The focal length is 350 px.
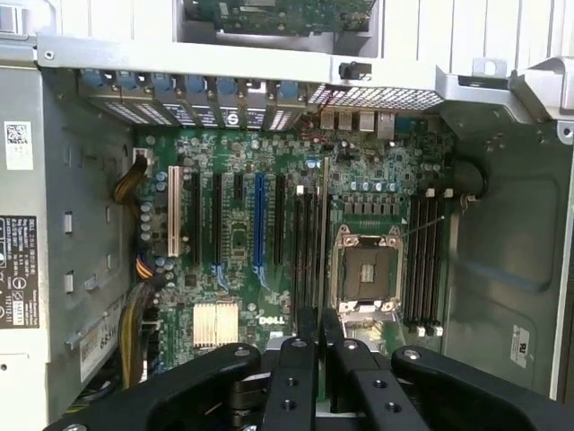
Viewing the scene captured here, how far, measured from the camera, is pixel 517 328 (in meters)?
0.291

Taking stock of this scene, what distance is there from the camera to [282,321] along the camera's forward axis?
37.1cm

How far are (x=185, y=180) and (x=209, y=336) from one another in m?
0.159

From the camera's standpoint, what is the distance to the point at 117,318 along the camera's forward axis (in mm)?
317

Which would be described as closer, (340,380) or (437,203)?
(340,380)

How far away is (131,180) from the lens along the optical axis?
10.94 inches

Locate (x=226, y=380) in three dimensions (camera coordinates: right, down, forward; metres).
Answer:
(-0.016, 0.044, 0.096)

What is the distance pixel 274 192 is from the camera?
0.358 m

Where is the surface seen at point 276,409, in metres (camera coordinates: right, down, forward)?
(-0.002, 0.040, 0.074)

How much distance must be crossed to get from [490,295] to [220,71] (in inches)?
11.92

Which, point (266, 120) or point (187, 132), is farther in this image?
point (187, 132)

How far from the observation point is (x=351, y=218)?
371mm

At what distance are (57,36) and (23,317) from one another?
157 millimetres

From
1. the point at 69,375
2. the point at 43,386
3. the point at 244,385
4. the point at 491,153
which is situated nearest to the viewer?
the point at 244,385

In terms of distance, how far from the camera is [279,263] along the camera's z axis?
1.194 feet

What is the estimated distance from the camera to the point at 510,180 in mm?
301

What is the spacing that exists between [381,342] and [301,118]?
0.253 m
